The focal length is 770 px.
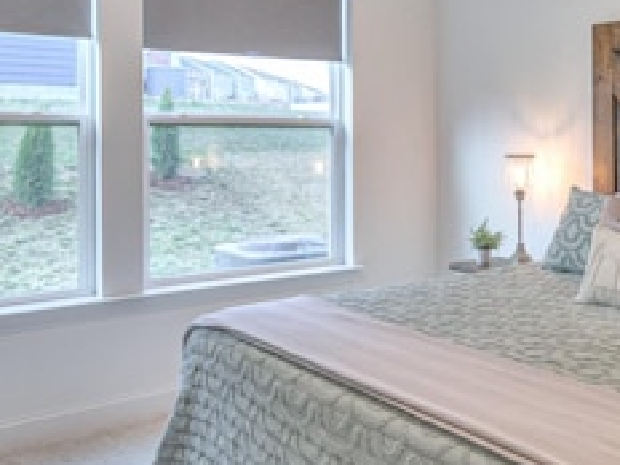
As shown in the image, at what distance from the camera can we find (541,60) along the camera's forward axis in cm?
377

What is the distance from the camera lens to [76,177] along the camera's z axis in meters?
3.85

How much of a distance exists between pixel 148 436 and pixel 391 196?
174cm

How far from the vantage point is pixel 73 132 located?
3835 mm

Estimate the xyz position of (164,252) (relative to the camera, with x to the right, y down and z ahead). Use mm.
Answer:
(-651, 77, 4068)

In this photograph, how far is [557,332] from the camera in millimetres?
2222

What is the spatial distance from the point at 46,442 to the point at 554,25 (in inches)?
117

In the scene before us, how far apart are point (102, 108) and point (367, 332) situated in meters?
2.01

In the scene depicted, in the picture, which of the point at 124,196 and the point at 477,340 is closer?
the point at 477,340

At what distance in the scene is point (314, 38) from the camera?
422 cm

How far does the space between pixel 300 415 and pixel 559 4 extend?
2595mm

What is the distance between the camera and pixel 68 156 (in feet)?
12.6

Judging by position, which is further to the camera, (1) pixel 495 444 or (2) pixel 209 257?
(2) pixel 209 257

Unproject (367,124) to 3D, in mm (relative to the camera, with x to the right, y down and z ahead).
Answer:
(343, -620, 4403)

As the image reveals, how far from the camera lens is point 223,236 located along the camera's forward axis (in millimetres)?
4196

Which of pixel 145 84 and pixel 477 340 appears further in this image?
pixel 145 84

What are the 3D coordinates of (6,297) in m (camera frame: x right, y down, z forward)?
(-1.23, 0.25, 3.79)

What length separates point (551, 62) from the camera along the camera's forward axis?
3712 mm

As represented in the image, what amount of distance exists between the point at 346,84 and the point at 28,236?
1.71 meters

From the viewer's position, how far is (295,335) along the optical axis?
2299 millimetres

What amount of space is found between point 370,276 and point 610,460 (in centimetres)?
318

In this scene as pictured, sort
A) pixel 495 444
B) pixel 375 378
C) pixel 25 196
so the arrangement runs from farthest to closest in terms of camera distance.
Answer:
pixel 25 196, pixel 375 378, pixel 495 444

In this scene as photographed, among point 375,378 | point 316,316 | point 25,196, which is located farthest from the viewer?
point 25,196
